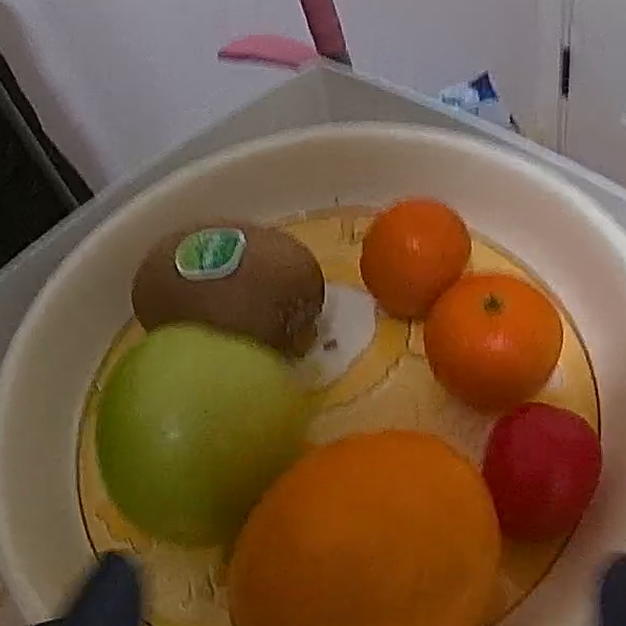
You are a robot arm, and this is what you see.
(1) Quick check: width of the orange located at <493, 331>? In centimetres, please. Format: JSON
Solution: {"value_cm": 3.5}
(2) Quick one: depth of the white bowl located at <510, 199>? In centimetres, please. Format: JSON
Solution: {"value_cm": 19.4}
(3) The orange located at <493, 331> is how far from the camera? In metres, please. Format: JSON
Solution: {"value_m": 0.160}
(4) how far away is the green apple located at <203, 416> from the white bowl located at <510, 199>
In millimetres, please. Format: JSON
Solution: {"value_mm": 119}
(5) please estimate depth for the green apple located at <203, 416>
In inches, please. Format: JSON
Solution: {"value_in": 5.5}
